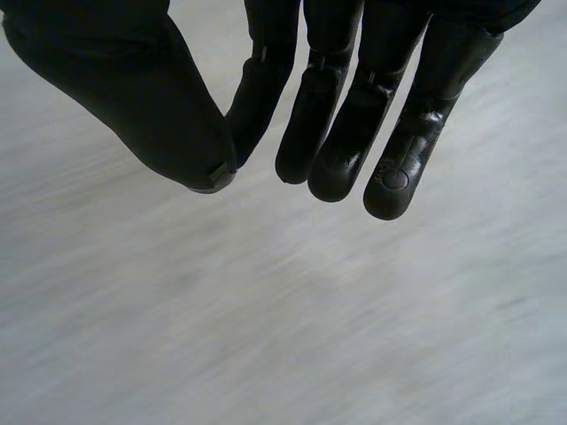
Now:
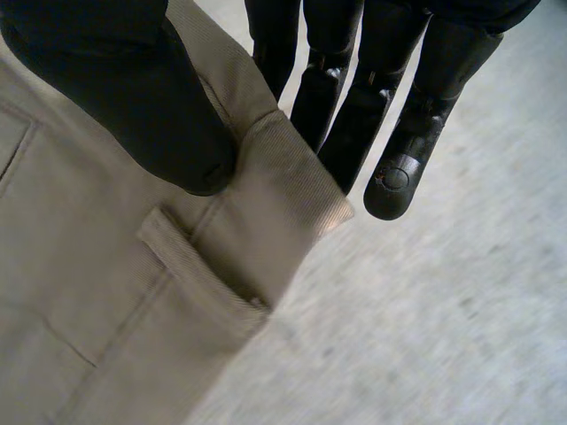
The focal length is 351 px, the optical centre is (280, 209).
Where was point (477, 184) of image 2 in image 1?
[534, 194]
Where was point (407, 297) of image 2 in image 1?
[435, 291]
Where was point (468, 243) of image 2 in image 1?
[510, 251]
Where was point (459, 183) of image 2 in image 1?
[515, 189]
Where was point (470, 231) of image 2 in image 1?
[515, 240]
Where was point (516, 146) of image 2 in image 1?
out of view
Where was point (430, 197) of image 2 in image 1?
[481, 196]
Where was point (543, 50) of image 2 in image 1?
out of view
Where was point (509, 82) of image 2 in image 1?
out of view
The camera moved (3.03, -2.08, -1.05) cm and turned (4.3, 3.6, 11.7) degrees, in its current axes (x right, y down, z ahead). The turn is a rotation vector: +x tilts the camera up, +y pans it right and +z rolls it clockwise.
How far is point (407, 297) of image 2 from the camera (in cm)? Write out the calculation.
Same point in image 1: (435, 291)
Lens distortion: small
With the camera's turn undone = (435, 291) rotated by (-4.3, -3.6, -11.7) degrees = (428, 286)
Disparity in x = 428 - 407 = 21 px
Pixels from centre = 428 - 280 = 148 px
Depth = (focal length * move right - pixels from centre * move ahead) / disparity = (351 * 3.03 - 148 * (-1.05)) / 21 = (1063.53 - (-155.4)) / 21 = 1218.93 / 21 = 58.0 cm
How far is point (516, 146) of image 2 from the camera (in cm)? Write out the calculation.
Same point in image 1: out of view, so can't triangulate
Depth by eye: about 72.5 cm
